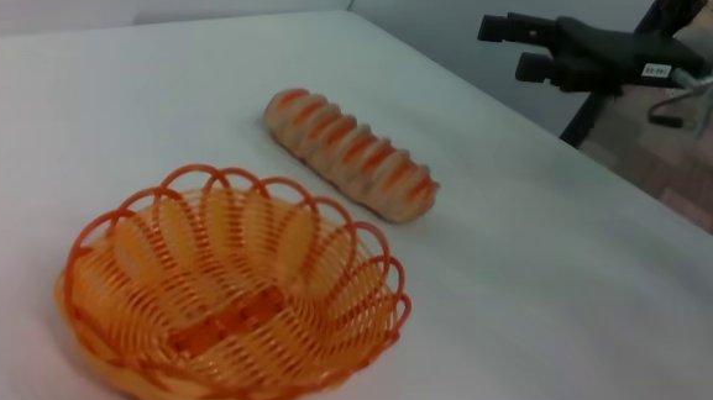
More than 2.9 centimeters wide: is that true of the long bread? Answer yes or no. Yes.
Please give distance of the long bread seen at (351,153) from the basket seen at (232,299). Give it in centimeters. 18.3
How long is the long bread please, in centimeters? 13.9
